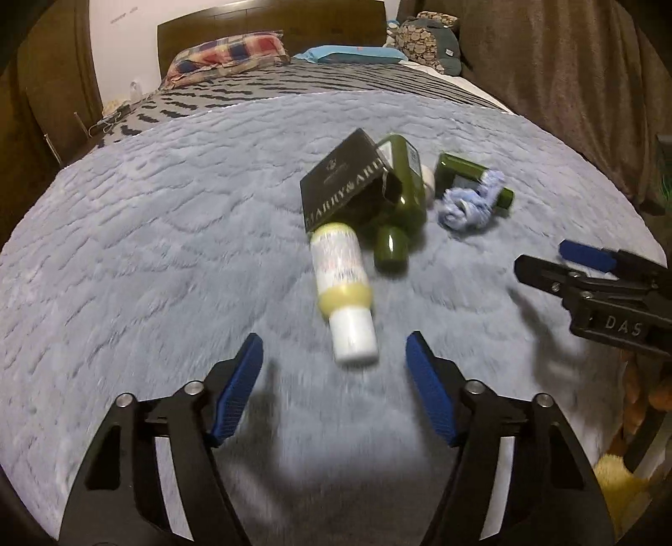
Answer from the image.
- viewer distance to the spot at (326, 371): 12.8 centimeters
- camera range to the grey-blue blanket @ (147, 251): 17.5 centimeters
- the spot at (361, 309) → the spot at (396, 219) length: 6.6 centimeters
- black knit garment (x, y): not in view
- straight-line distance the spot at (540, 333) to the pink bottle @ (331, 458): no pink bottle visible
- straight-line distance the spot at (248, 295) to the large green bottle @ (399, 201): 11.2 centimeters
- black box in frame: 1
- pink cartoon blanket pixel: not in the image
